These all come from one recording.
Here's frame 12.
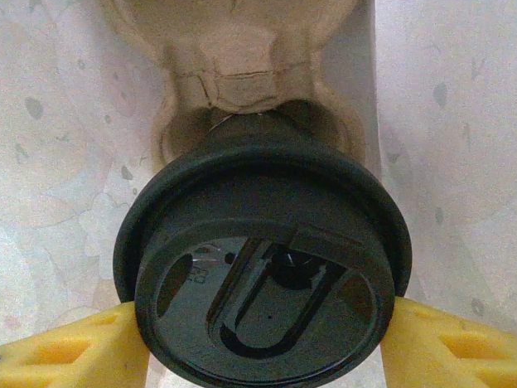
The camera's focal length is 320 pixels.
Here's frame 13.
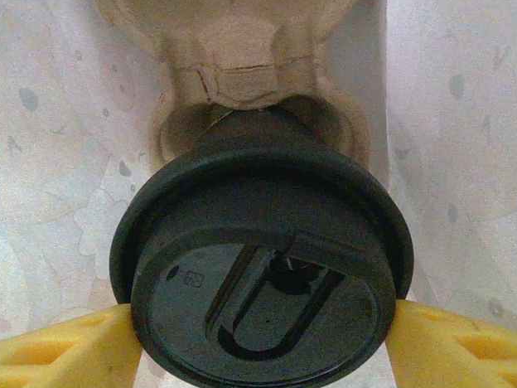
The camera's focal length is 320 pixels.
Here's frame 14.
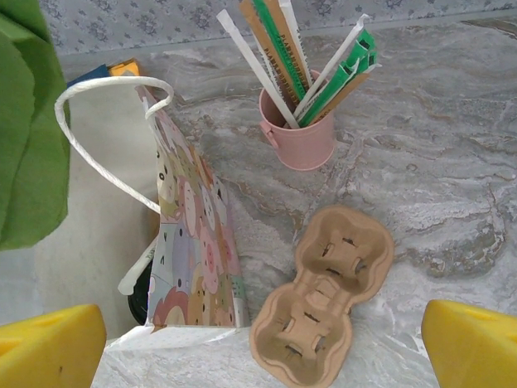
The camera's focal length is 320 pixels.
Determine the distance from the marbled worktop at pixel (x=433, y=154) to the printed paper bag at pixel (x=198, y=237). 35.8cm
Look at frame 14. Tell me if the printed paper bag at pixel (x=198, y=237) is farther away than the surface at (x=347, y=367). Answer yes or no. no
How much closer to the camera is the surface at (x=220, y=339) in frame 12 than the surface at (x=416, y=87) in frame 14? 41.5cm
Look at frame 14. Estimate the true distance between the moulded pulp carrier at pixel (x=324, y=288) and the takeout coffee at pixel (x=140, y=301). 20.2cm
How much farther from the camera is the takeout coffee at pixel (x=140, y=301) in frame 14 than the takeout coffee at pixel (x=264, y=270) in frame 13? 26.2cm
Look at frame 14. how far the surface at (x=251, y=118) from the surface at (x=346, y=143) 16.3cm
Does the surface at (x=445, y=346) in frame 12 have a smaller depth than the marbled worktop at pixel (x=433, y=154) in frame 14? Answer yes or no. yes
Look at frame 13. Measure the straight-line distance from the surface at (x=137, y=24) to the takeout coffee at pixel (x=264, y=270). 11.5cm
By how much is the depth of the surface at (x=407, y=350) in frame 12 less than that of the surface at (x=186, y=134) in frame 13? 8.9cm
